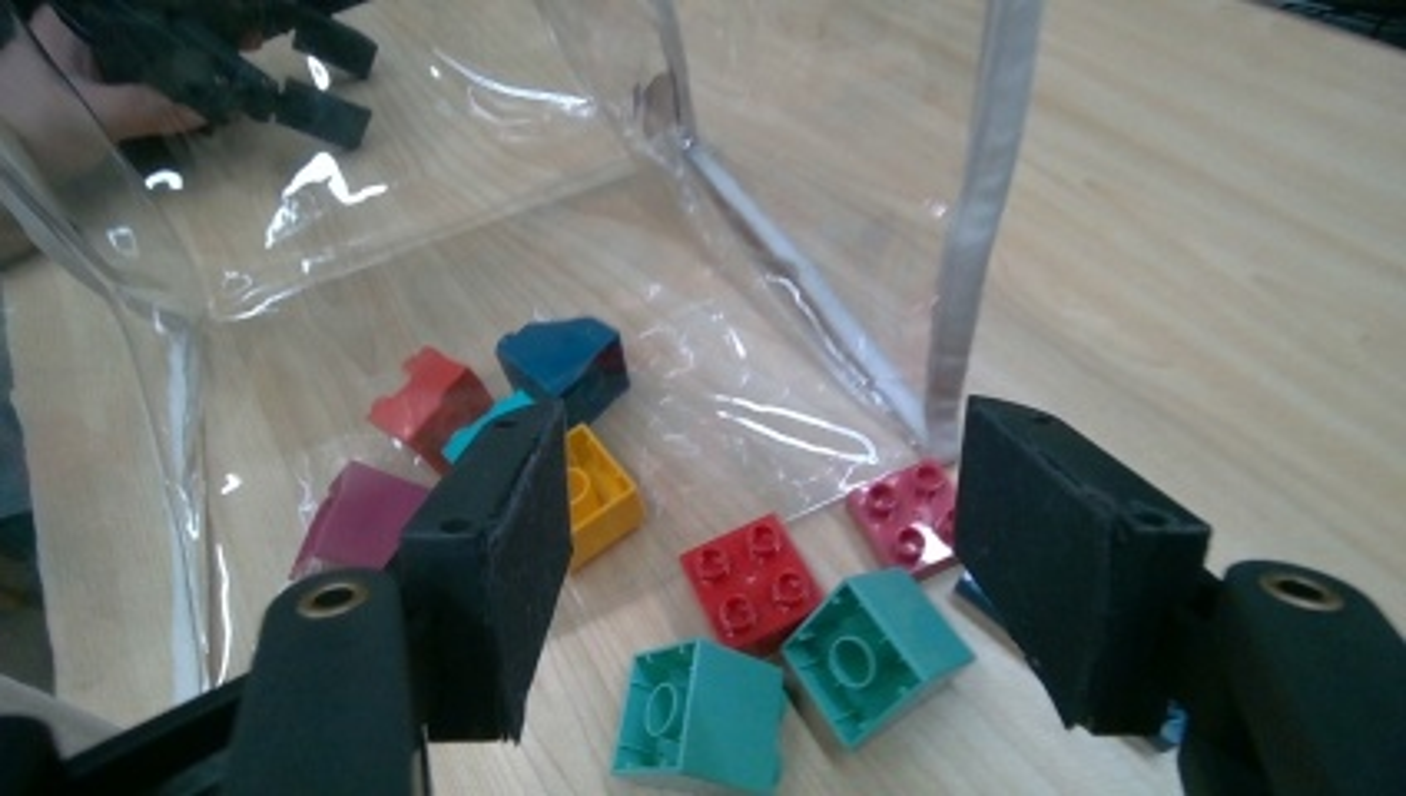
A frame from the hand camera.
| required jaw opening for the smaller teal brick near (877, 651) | 41 millimetres |
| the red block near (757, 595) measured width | 30 millimetres |
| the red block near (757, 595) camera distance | 198 millimetres |
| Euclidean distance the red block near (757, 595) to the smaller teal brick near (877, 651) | 35 millimetres |
